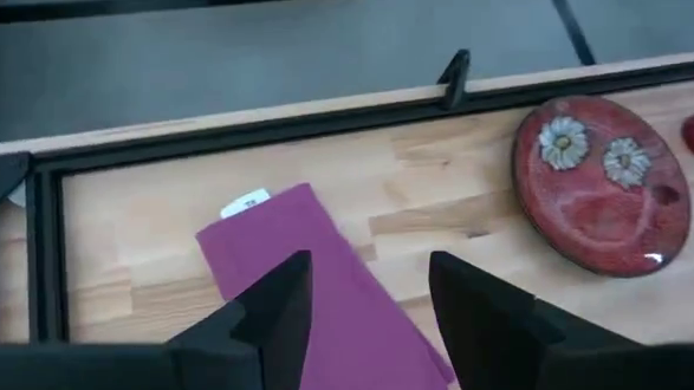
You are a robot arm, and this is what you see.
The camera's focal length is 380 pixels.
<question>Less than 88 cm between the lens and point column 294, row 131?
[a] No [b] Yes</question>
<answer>b</answer>
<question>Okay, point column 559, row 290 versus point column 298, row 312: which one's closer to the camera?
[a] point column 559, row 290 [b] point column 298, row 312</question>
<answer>b</answer>
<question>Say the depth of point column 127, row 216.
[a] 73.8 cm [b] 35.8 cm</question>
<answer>b</answer>
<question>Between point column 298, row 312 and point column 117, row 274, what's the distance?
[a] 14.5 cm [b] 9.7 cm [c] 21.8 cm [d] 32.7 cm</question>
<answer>d</answer>
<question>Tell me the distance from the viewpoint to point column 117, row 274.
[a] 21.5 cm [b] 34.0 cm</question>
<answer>b</answer>
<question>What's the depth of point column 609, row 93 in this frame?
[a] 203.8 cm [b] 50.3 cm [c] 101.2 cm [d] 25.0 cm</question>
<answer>b</answer>
